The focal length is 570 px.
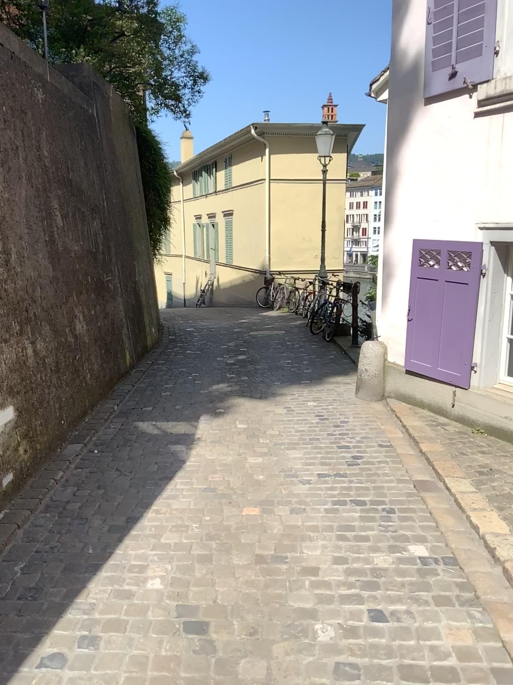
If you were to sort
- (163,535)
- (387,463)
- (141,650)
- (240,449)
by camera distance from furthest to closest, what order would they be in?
(240,449)
(387,463)
(163,535)
(141,650)

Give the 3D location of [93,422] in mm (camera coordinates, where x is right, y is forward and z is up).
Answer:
(-1372, 4758, -687)

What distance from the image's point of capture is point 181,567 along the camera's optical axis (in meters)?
2.58

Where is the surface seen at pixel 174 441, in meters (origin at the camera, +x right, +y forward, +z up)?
(-0.64, 4.36, -0.77)

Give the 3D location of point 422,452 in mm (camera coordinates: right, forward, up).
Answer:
(1162, 4016, -788)

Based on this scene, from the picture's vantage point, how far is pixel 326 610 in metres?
2.27

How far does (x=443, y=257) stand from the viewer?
459cm

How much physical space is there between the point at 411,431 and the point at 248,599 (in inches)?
98.6

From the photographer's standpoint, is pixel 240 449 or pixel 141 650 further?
pixel 240 449

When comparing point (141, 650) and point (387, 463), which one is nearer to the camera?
point (141, 650)

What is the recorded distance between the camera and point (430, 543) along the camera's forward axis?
2.79 meters

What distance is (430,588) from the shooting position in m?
2.43

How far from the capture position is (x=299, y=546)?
2.78m

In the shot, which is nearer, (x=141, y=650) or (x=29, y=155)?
(x=141, y=650)

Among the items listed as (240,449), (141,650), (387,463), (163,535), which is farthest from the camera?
(240,449)

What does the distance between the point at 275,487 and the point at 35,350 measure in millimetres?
1831

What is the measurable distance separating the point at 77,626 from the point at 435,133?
4301 millimetres

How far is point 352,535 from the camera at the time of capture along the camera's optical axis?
2.88 meters

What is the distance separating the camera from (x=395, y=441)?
14.0 ft

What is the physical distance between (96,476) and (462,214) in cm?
328

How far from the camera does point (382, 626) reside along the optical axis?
2.17 metres

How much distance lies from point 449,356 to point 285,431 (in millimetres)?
1455

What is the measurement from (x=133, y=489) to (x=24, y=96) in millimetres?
3106
